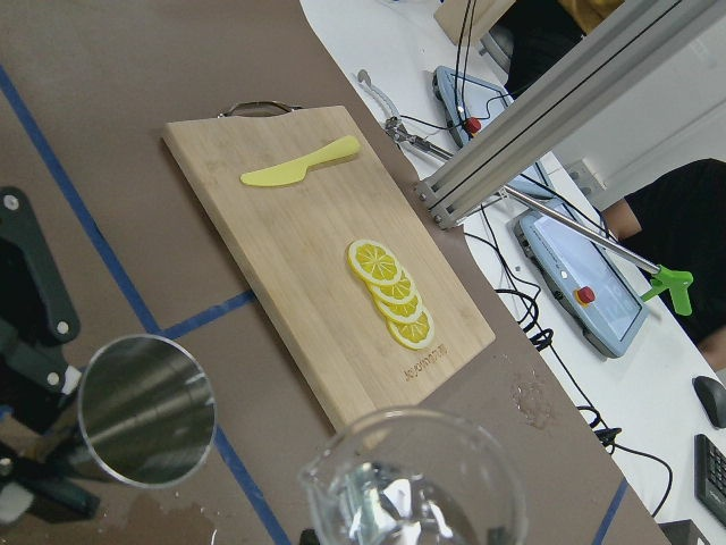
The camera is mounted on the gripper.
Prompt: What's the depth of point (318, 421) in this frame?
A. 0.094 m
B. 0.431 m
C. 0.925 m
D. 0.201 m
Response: B.

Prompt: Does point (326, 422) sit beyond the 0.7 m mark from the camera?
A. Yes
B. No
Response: B.

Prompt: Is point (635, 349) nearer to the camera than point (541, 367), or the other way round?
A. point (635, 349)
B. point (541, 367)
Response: B.

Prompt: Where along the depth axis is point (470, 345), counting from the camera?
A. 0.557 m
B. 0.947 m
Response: A.

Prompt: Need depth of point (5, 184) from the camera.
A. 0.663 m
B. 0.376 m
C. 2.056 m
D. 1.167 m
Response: B.

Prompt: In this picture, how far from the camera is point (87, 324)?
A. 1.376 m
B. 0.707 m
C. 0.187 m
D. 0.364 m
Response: D.

